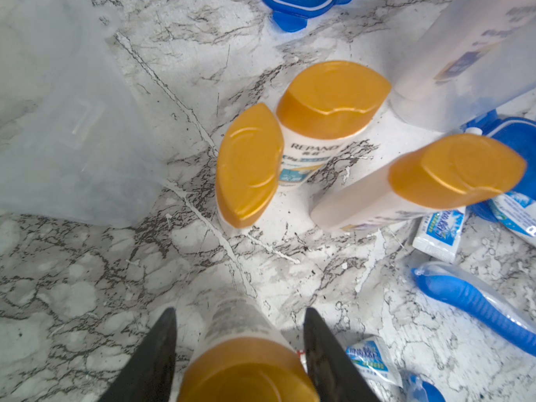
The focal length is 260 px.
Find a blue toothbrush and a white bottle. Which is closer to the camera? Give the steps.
Blue toothbrush: pixel (445, 283), depth ≈ 17.8 cm
White bottle: pixel (464, 169), depth ≈ 9.1 cm
Comparison: 9.1 < 17.8
Closer: white bottle
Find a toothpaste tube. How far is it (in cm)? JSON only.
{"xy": [526, 218], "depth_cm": 19.4}
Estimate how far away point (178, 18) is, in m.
0.235
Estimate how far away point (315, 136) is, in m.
0.107
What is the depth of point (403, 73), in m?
0.215
